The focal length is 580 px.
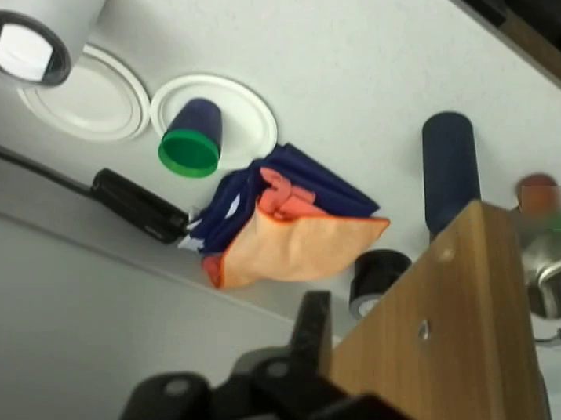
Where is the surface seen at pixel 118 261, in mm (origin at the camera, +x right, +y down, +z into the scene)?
(-261, 86, 994)

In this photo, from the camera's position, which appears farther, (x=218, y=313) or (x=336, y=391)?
(x=218, y=313)

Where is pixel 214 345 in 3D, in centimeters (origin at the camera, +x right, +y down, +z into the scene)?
(-10.9, 23.0, 99.3)

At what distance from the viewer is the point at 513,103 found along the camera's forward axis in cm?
76.0

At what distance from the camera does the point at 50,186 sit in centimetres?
100.1

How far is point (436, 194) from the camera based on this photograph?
2.254 feet

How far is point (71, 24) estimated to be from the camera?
62.9 cm

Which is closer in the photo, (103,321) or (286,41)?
(286,41)

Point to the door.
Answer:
[446, 331]

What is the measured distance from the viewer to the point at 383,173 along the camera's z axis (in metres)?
0.901

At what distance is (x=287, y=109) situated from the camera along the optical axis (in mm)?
830

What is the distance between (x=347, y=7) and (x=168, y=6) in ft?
0.710

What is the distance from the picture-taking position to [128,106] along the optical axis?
856 mm

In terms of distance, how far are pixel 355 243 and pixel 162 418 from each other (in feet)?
2.767

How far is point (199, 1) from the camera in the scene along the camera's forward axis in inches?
28.46

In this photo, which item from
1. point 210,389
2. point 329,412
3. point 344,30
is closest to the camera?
point 329,412

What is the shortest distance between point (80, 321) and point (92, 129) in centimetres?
28.5

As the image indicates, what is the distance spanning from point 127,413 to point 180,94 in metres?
0.761
